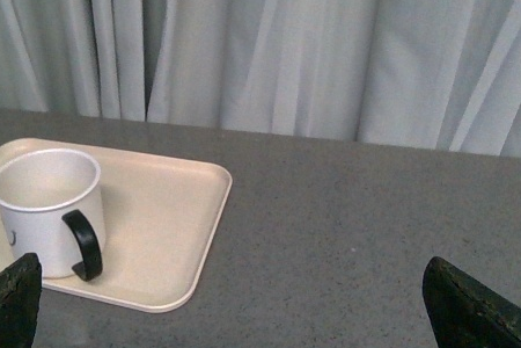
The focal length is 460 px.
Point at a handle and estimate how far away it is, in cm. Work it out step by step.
Position in the image: (87, 269)
Endpoints: (76, 210), (90, 279)
Span in pixels = sqrt((90 - 76)^2 + (279 - 210)^2) = 70 px
True span ≈ 6.0 cm
Distance = focal length * true span / span in pixels = 460 * 6.0 / 70 = 39.4 cm
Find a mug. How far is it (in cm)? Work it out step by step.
Position in the image: (46, 191)
Endpoints: (42, 149), (53, 278)
Span in pixels = sqrt((53 - 42)^2 + (278 - 149)^2) = 129 px
True span ≈ 12.0 cm
Distance = focal length * true span / span in pixels = 460 * 12.0 / 129 = 42.8 cm
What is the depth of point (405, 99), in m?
0.569
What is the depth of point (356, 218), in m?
0.493
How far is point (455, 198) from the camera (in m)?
0.520
